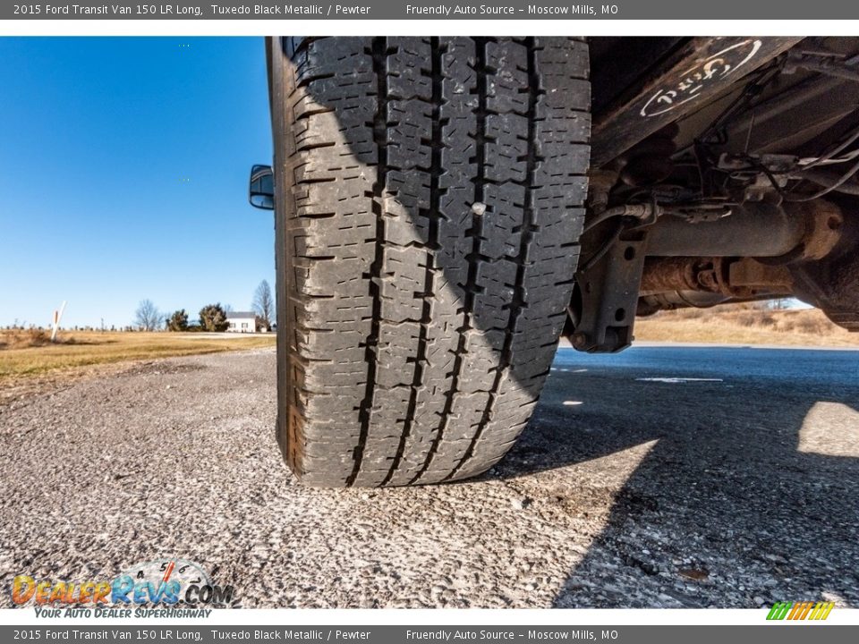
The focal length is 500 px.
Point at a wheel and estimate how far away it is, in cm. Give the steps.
Position in the image: (421, 249)
Edge pixels: (386, 485), (454, 38)
Apparent size = sqrt((454 - 386)^2 + (485 - 38)^2) = 452 px
Real size ≈ 37.0 cm
Depth = focal length * real size / apparent size = 500 * 37.0 / 452 = 40.9 cm
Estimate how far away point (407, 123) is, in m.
0.38
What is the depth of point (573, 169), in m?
0.42
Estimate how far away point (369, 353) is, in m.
0.41
